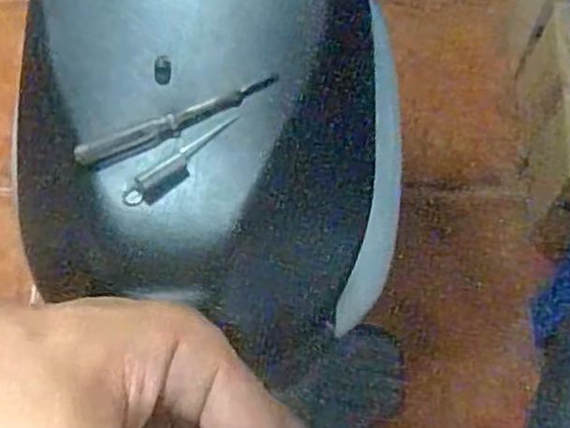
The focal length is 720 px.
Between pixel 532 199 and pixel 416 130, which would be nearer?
pixel 532 199

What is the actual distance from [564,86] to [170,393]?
1151mm

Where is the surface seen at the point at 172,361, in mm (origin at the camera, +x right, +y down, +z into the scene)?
(-33, 43, 210)

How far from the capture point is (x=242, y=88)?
1.886 ft

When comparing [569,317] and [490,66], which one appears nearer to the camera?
[569,317]

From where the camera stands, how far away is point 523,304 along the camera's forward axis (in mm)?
1195

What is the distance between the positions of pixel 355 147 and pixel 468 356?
740 millimetres

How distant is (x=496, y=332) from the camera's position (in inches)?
47.33

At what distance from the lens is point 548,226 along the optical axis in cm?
120.3

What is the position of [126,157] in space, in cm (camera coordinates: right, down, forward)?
(-12.2, -4.3, 54.9)

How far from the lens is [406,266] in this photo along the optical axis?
1318 millimetres

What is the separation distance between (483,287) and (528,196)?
17.6cm

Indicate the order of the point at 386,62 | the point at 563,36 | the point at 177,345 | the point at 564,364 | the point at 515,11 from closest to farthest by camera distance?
1. the point at 177,345
2. the point at 386,62
3. the point at 564,364
4. the point at 563,36
5. the point at 515,11

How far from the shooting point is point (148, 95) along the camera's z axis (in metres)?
0.576

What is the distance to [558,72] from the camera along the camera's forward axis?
49.22 inches

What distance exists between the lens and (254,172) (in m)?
0.556

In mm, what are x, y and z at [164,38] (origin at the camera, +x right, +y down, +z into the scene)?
(-100, -145, 593)

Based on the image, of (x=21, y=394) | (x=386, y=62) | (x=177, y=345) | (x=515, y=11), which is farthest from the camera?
(x=515, y=11)

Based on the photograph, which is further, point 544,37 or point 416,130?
point 416,130

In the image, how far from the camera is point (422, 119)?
4.836 ft

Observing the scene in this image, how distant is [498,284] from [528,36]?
480 mm

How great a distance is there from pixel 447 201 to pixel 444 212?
0.024 metres

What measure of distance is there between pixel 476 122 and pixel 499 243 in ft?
0.903
